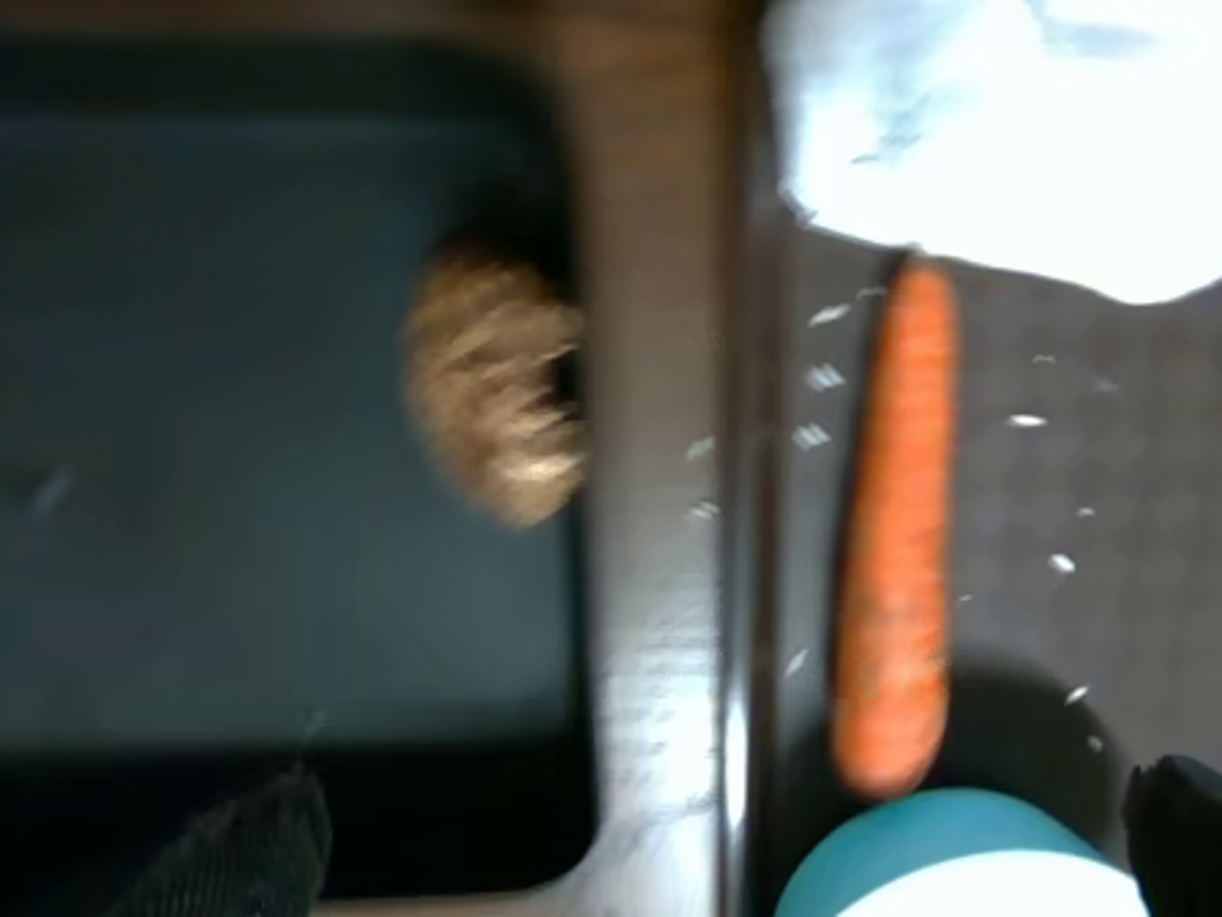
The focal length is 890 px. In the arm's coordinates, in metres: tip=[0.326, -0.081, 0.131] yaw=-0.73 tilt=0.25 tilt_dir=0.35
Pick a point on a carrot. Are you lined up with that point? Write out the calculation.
Carrot: pixel (893, 650)
Going straight down, the gripper lands at: (665, 500)
Offset right in the image: about 0.054 m
Offset up in the image: about -0.032 m
Image right, in the arm's axes = (cos(yaw), sin(yaw)) = (cos(-0.73), sin(-0.73)) = (0.745, -0.667)
Image up, in the arm's axes = (-sin(yaw), cos(yaw)) = (0.667, 0.745)
Move = offset right * image right + offset up * image up = 0.054 * (0.745, -0.667) + (-0.032) * (0.667, 0.745) = (0.019, -0.060) m
Target = tip + move = (0.326, -0.081) + (0.019, -0.060) = (0.345, -0.141) m
Distance to move = sqrt(0.019^2 + (-0.060)^2) = 0.063 m
Lined up (within 0.02 m)? 0.063 >= 0.02, so no
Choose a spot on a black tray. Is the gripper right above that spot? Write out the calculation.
Black tray: pixel (189, 590)
Going straight down, the gripper lands at: (665, 500)
Offset right in the image: about -0.119 m
Offset up in the image: about -0.022 m
Image right, in the arm's axes = (cos(yaw), sin(yaw)) = (cos(-0.73), sin(-0.73)) = (0.745, -0.667)
Image up, in the arm's axes = (-sin(yaw), cos(yaw)) = (0.667, 0.745)
Move = offset right * image right + offset up * image up = -0.119 * (0.745, -0.667) + (-0.022) * (0.667, 0.745) = (-0.103, 0.063) m
Target = tip + move = (0.326, -0.081) + (-0.103, 0.063) = (0.223, -0.018) m
Distance to move = sqrt((-0.103)^2 + 0.063^2) = 0.121 m
Lined up (within 0.02 m)? 0.121 >= 0.02, so no
